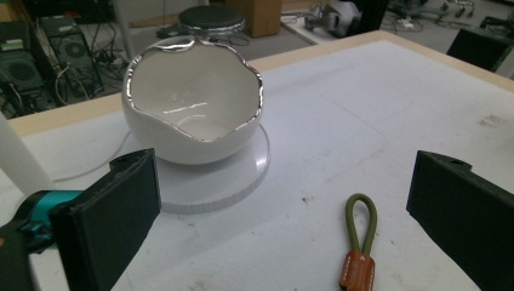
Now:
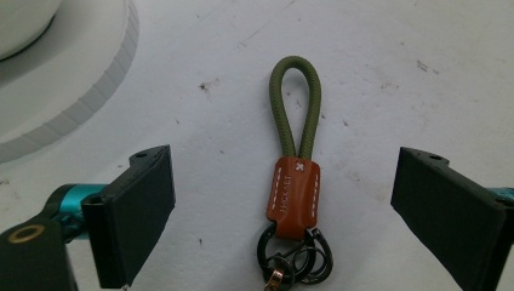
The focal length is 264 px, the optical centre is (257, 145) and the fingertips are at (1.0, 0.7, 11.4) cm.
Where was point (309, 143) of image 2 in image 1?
[368, 246]
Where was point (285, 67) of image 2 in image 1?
[355, 198]
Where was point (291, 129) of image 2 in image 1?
[357, 235]
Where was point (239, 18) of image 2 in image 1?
[328, 165]
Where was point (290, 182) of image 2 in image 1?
[356, 265]
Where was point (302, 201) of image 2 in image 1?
[363, 280]
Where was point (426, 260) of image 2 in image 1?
out of view
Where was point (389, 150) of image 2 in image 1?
[423, 268]
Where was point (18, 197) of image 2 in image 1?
[197, 234]
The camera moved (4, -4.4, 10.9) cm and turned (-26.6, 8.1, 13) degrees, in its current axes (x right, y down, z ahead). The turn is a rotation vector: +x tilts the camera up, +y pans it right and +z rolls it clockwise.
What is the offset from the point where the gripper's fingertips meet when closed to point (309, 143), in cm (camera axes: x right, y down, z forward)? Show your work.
In image 1: (368, 246)
Lens distortion: small
Corrected for the turn = (368, 246) rotated by (26.6, -8.1, -13) degrees = (327, 97)
Shift in y = 97 - 143 = -46 px
Pixels from centre = 97 - 145 = -48 px
Depth = (focal length * move down - pixels from centre * move ahead) / shift = (264 * (-4.4) - (-48) * 10.9) / (-46) = (-1161.6 - (-523.2)) / (-46) = -638.4 / (-46) = 13.9 cm
Right of the camera = (x - centre x) * depth / focal length = (309 - 257) * 13.9 / 264 = 2.7 cm
Down from the camera = (y - centre y) * depth / focal length = (143 - 145) * 13.9 / 264 = -0.1 cm
From the fingertips = (right, down, depth) - fingertips = (2.7, -0.1, 13.9) - (1.0, 0.7, 11.4) = (1.7, -0.8, 2.5) cm
If I closed now, would that point be between the fingertips? no
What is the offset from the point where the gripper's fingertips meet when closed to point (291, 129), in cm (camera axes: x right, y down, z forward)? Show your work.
In image 1: (357, 235)
Lens distortion: small
Corrected for the turn = (357, 235) rotated by (26.6, -8.1, -13) degrees = (317, 90)
Shift in y = 90 - 129 = -39 px
Pixels from centre = 90 - 145 = -55 px
Depth = (focal length * move down - pixels from centre * move ahead) / shift = (264 * (-4.4) - (-55) * 10.9) / (-39) = (-1161.6 - (-599.5)) / (-39) = -562.1 / (-39) = 14.4 cm
Right of the camera = (x - centre x) * depth / focal length = (291 - 257) * 14.4 / 264 = 1.9 cm
Down from the camera = (y - centre y) * depth / focal length = (129 - 145) * 14.4 / 264 = -0.9 cm
From the fingertips = (right, down, depth) - fingertips = (1.9, -0.9, 14.4) - (1.0, 0.7, 11.4) = (0.9, -1.6, 3.0) cm
If I closed now, would that point be between the fingertips? no
